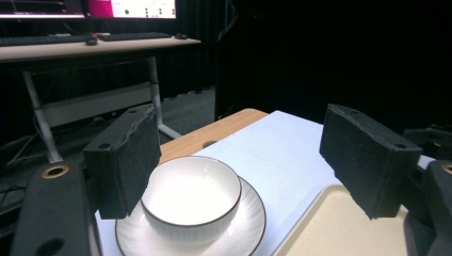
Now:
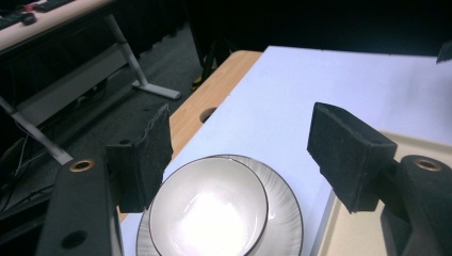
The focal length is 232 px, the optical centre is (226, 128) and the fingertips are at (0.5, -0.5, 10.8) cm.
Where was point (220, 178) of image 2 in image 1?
[204, 175]
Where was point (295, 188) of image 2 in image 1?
[267, 210]
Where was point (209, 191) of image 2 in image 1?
[191, 184]
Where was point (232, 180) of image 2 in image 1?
[214, 178]
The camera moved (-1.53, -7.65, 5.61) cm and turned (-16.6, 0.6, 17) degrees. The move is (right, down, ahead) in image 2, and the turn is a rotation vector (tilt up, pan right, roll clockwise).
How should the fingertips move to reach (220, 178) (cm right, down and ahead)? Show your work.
Match in image 1: (204, 175)
Lens distortion: small
Corrected for the turn = (204, 175) rotated by (16.6, -0.6, -17) degrees = (207, 113)
Parallax in y = 113 − 178 = -65 px
Pixels from centre = 113 − 128 = -15 px
Depth = (focal length × move down − pixels from centre × move ahead) / parallax = (232 × (-7.65) − (-15) × 5.61) / (-65) = (-1774.8 − (-84.15)) / (-65) = -1690.65 / (-65) = 26.0 cm
Right of the camera = (x − centre x) × depth / focal length = (220 − 226) × 26.0 / 232 = -0.7 cm
Down from the camera = (y − centre y) × depth / focal length = (178 − 128) × 26.0 / 232 = 5.6 cm
From the fingertips = (right, down, depth) − fingertips = (-0.7, 5.6, 26.0) − (0.5, -0.5, 10.8) = (-1.2, 6.1, 15.2) cm
Between the fingers? no
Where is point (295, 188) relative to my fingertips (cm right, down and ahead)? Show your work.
Match in image 1: (267, 210)
Lens distortion: small
Corrected for the turn = (267, 210) rotated by (16.6, -0.6, -17) degrees = (274, 126)
Parallax in y = 126 − 188 = -62 px
Pixels from centre = 126 − 128 = -2 px
Depth = (focal length × move down − pixels from centre × move ahead) / parallax = (232 × (-7.65) − (-2) × 5.61) / (-62) = (-1774.8 − (-11.22)) / (-62) = -1763.58 / (-62) = 28.4 cm
Right of the camera ≈ 8.6 cm
Down from the camera ≈ 7.4 cm
From the fingertips = (right, down, depth) − fingertips = (8.6, 7.4, 28.4) − (0.5, -0.5, 10.8) = (8.1, 7.9, 17.6) cm
Between the fingers? no
